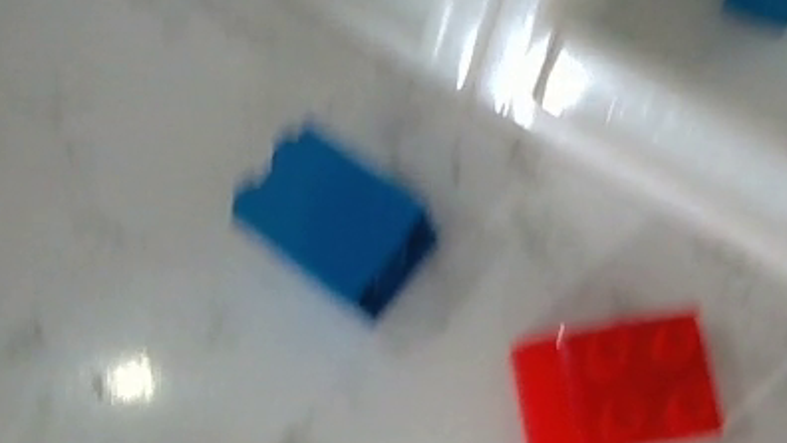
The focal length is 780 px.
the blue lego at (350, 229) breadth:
1.2 inches
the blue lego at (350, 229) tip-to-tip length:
1.8 inches
